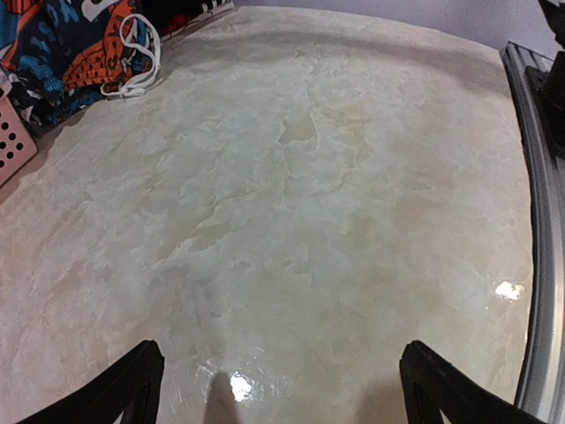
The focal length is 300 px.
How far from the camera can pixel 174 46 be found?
0.39m

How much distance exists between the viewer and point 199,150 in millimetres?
229

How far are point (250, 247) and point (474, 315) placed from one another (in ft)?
0.44

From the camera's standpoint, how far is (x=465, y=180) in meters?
0.19

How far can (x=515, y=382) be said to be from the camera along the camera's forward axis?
105 mm

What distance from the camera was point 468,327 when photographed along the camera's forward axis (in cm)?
12.9

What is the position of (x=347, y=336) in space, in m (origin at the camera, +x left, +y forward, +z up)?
(-0.033, 0.136, -0.063)

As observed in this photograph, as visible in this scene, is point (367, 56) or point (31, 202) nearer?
point (31, 202)

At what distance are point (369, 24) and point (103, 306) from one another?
1.542 feet

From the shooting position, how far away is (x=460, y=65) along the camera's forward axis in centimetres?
29.5

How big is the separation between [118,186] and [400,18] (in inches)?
19.70

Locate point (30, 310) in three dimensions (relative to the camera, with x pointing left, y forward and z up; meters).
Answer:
(0.176, 0.152, -0.072)

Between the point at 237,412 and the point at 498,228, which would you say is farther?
the point at 498,228

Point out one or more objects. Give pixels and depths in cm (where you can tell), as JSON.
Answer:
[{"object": "pink basket", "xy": [11, 142]}, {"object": "table", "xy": [353, 222], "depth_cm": 17.6}]

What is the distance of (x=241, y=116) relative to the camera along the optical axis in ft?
0.83

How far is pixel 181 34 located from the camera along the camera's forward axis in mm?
413

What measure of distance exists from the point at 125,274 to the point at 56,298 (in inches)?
2.36

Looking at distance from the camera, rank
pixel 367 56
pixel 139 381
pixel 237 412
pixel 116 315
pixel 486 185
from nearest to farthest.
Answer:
1. pixel 139 381
2. pixel 237 412
3. pixel 116 315
4. pixel 486 185
5. pixel 367 56
